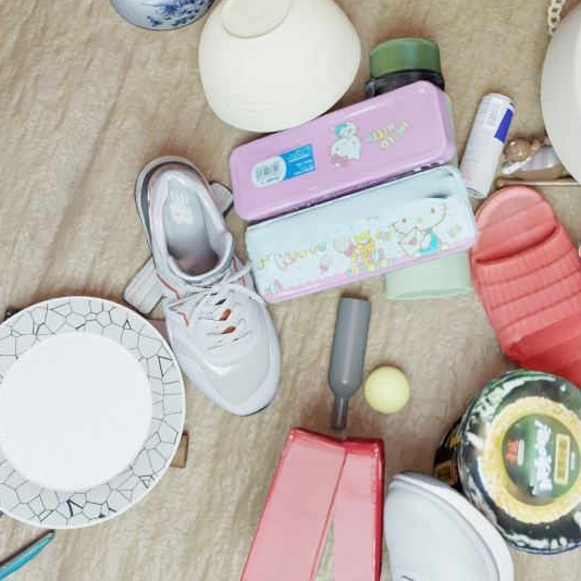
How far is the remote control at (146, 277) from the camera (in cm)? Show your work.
Edges: (225, 186), (133, 306)
Real span parallel to the image plane ≈ 13.7 cm
Apparent span = √((225 - 133)² + (306 - 186)²) = 151 px
Focal length ≈ 1000 px
Distance from the camera = focal length · real span / apparent span = 1000 · 13.7 / 151 = 90.7 cm
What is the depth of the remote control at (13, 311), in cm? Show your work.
Edges: (7, 308), (169, 334)
Real span parallel to the image plane ≈ 14.5 cm
Apparent span = √((169 - 7)² + (334 - 308)²) = 164 px
Distance from the camera = focal length · real span / apparent span = 1000 · 14.5 / 164 = 88.4 cm
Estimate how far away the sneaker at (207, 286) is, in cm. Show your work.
Edges: (148, 163), (258, 411)
Real span parallel to the image plane ≈ 22.5 cm
Apparent span = √((258 - 148)² + (411 - 163)²) = 271 px
Distance from the camera = focal length · real span / apparent span = 1000 · 22.5 / 271 = 83.0 cm
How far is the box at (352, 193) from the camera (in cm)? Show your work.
Edges: (237, 211), (456, 149)
Real span parallel to the image plane ≈ 19.6 cm
Apparent span = √((456 - 237)² + (211 - 149)²) = 228 px
Distance from the camera = focal length · real span / apparent span = 1000 · 19.6 / 228 = 86.0 cm
